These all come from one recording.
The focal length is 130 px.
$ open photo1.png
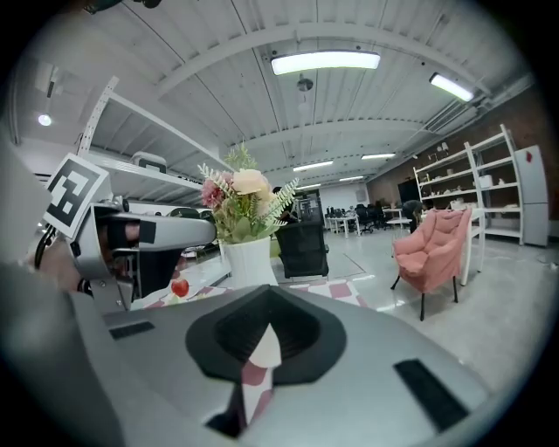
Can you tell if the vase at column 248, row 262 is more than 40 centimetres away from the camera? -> No
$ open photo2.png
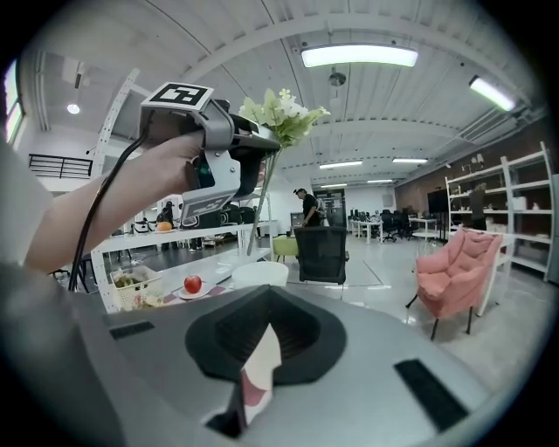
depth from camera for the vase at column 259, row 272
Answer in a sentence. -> The camera sees the vase at column 259, row 272 at a depth of 17 centimetres.
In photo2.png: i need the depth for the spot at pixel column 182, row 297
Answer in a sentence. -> From where the picture was taken, the spot at pixel column 182, row 297 is about 46 centimetres away.
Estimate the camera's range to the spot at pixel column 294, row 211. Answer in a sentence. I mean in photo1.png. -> Relative to the camera, the spot at pixel column 294, row 211 sits at a depth of 253 centimetres.
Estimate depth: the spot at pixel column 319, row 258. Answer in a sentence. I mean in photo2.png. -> From where the picture was taken, the spot at pixel column 319, row 258 is about 126 centimetres away.
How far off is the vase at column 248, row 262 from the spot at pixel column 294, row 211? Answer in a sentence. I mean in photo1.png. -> The estimated distance from the vase at column 248, row 262 to the spot at pixel column 294, row 211 is 241 centimetres.
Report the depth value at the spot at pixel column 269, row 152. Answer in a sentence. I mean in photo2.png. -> The spot at pixel column 269, row 152 lies at roughly 20 centimetres from the camera.
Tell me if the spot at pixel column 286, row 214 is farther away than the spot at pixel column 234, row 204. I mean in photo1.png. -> Yes
